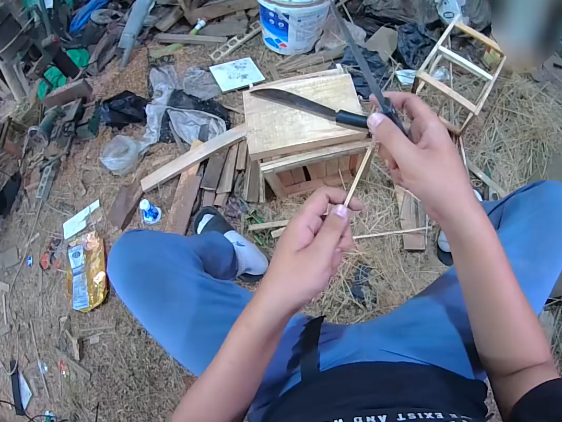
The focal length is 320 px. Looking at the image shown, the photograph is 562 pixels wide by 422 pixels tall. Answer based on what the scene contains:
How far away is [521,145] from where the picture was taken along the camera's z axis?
871 millimetres

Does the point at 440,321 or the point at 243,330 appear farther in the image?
the point at 440,321

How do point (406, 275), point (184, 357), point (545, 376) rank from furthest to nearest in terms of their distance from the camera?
point (406, 275)
point (184, 357)
point (545, 376)

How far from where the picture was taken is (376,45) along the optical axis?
42.90 inches

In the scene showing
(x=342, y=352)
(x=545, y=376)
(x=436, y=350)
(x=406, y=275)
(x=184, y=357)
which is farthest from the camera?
(x=406, y=275)

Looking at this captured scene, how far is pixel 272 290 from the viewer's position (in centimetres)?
30.4

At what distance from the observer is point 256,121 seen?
77.4 cm

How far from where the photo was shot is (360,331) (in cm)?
45.6

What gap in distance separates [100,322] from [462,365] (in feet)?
3.605

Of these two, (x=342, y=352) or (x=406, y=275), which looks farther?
(x=406, y=275)

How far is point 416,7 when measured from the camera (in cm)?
112.7

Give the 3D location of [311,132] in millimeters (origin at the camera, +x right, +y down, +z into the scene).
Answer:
(69, -188, 752)

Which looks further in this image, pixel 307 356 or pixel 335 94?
pixel 335 94

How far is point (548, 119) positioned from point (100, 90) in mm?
1762

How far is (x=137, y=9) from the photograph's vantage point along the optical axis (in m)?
1.148

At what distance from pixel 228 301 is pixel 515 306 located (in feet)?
1.381

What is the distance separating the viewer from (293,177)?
0.933 m

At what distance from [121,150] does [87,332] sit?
67.4 centimetres

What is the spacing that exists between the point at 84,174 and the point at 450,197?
4.425ft

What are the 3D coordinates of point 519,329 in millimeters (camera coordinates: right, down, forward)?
(262, 132, 268)

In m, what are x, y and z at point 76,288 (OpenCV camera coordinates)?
(-0.782, 0.270, 1.006)

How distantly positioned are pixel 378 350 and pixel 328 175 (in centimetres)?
62.0

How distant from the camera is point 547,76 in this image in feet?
3.097
